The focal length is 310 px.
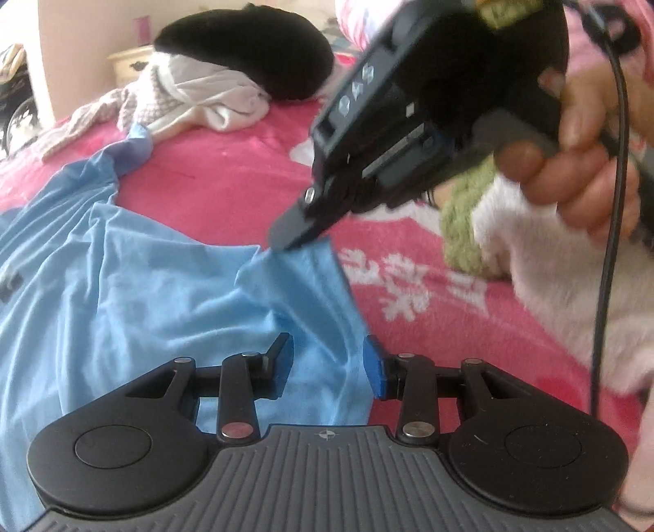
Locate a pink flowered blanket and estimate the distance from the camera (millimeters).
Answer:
(229, 180), 308 millimeters

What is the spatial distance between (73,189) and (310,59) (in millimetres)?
413

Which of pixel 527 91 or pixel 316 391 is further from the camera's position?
pixel 316 391

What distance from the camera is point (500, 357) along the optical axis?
0.196 metres

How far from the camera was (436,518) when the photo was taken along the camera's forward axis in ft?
0.112

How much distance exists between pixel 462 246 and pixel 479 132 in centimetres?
13.1

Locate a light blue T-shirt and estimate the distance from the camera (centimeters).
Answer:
[143,294], 19.1 centimeters

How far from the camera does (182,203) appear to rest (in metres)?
0.275

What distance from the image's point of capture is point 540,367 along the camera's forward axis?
19.0 centimetres

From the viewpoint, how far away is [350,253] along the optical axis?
25.3 cm

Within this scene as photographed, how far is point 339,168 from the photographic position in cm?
12.8

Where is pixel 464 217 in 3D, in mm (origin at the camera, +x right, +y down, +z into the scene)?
(108, -41, 228)

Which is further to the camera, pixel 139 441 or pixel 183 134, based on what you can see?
pixel 183 134

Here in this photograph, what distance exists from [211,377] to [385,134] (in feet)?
0.373

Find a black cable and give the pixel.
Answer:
(619, 204)

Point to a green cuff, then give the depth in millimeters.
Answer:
[466, 217], 226 millimeters

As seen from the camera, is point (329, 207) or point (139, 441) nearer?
point (139, 441)

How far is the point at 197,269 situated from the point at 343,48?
926 mm

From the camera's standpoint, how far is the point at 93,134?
411mm

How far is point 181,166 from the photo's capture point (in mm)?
324

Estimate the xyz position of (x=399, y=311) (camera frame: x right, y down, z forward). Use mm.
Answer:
(50, 31, 216)
